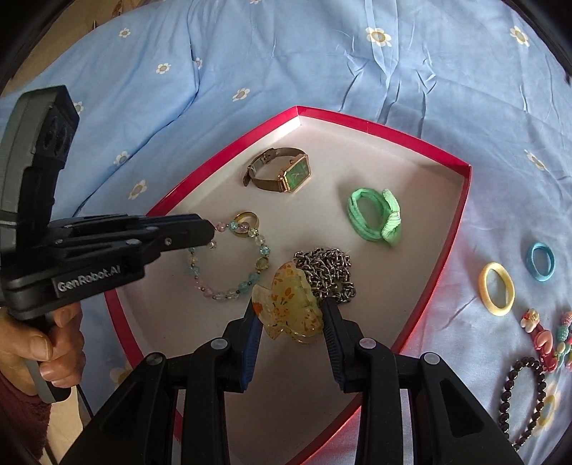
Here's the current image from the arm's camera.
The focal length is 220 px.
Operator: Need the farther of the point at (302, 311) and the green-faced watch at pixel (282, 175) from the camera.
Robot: The green-faced watch at pixel (282, 175).
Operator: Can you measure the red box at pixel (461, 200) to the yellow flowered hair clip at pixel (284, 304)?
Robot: 14.5cm.
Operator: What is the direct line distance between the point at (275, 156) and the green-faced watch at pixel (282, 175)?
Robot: 5.6cm.
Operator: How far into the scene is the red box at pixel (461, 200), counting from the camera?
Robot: 12.4cm.
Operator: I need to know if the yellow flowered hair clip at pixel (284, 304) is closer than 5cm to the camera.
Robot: Nope.
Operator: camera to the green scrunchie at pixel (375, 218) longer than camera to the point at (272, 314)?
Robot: Yep.
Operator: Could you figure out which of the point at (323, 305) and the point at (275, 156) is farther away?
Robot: The point at (275, 156).
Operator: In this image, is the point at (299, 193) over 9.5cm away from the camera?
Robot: Yep.
